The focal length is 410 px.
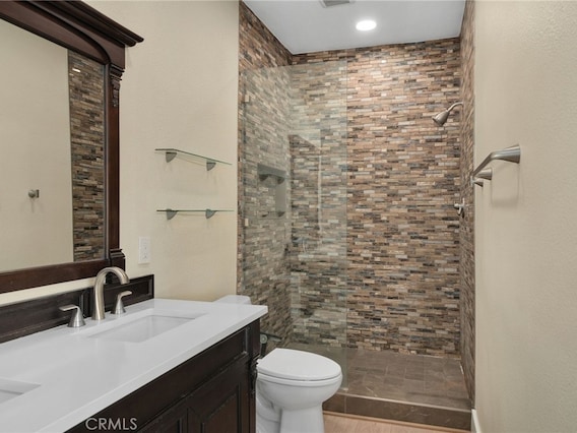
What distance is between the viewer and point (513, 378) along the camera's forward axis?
1.31m

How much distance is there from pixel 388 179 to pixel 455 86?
3.07 ft

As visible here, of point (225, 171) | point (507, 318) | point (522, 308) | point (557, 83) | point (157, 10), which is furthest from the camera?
point (225, 171)

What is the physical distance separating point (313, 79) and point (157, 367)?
230 centimetres

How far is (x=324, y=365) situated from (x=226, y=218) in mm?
1098

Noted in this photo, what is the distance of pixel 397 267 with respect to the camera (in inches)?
142

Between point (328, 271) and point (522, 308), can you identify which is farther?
point (328, 271)

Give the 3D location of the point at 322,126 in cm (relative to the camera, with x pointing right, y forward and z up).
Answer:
(24, 286, 62)

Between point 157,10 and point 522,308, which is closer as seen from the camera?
point 522,308

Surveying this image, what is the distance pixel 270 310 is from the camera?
2.97m

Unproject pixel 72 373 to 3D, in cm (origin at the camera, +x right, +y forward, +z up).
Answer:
(-49, 97, -36)

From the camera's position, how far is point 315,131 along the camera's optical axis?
2877 mm

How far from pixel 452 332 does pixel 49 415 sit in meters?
3.31

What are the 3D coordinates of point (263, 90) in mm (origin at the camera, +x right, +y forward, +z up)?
(-178, 2995, 905)

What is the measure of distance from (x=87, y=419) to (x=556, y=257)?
1040 mm

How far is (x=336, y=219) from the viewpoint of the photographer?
9.51 ft

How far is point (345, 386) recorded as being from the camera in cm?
285

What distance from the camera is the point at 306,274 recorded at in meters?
2.94

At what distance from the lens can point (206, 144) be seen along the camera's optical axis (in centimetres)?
247

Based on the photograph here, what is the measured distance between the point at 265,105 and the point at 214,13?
68cm

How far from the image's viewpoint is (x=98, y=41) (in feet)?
5.25

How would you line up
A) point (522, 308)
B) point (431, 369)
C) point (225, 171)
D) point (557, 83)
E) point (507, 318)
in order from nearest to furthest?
point (557, 83)
point (522, 308)
point (507, 318)
point (225, 171)
point (431, 369)

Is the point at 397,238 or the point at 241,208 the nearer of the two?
the point at 241,208
